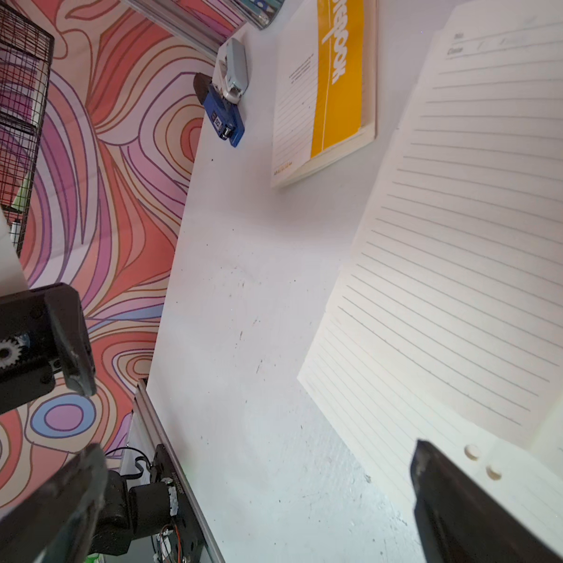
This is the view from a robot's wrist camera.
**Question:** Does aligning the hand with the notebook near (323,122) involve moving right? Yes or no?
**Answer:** yes

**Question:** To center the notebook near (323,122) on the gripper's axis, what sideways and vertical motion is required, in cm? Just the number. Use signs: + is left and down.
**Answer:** (-6.1, -8.0)

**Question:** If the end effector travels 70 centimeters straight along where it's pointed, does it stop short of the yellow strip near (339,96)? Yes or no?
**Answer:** no

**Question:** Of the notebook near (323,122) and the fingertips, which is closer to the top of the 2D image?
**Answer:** the notebook near (323,122)

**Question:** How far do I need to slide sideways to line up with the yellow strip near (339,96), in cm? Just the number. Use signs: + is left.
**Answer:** -7.2

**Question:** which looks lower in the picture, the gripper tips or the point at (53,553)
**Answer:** the point at (53,553)

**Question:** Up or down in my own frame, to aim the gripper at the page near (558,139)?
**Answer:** up

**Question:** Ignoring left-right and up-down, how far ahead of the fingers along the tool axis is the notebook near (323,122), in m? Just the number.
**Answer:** 0.293

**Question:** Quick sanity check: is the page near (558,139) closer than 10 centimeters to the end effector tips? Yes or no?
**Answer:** no

